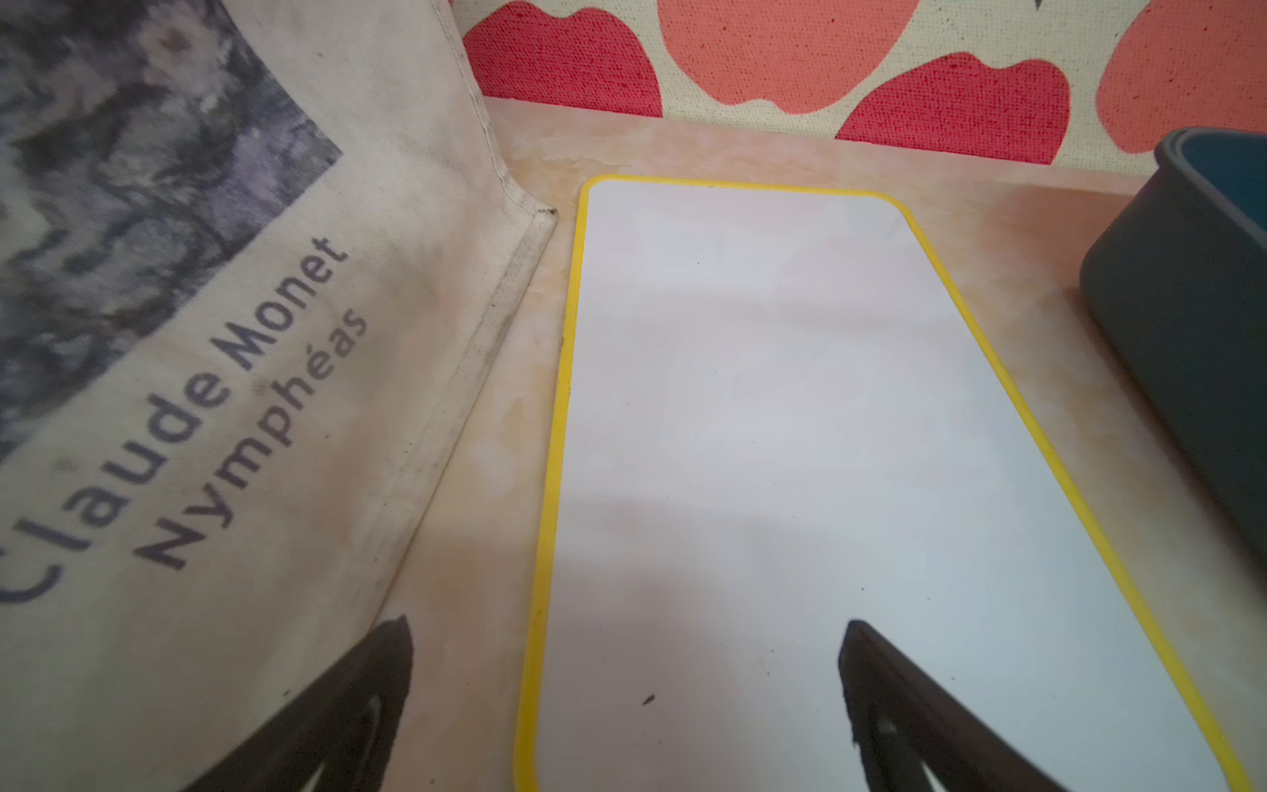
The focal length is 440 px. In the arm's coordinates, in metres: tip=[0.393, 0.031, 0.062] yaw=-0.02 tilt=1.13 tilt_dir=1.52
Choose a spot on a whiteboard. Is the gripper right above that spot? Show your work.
Whiteboard: pixel (802, 471)
Spot straight below the gripper: (617, 671)
Offset right in the picture ~ 0.072 m
Offset up in the picture ~ 0.064 m
Picture right, in the arm's axes = (cos(yaw), sin(yaw)) = (cos(-0.02), sin(-0.02)) = (1.000, -0.020)
Picture up, in the arm's axes = (-sin(yaw), cos(yaw)) = (0.020, 1.000)
Move = offset right * picture right + offset up * picture up = 0.072 * (1.000, -0.020) + 0.064 * (0.020, 1.000) = (0.073, 0.063) m
Target = tip + move = (0.393, 0.031) + (0.073, 0.063) = (0.466, 0.094) m
Distance to move = sqrt(0.073**2 + 0.063**2) = 0.096 m
Lined up (within 0.02 m)? 0.096 >= 0.02, so no
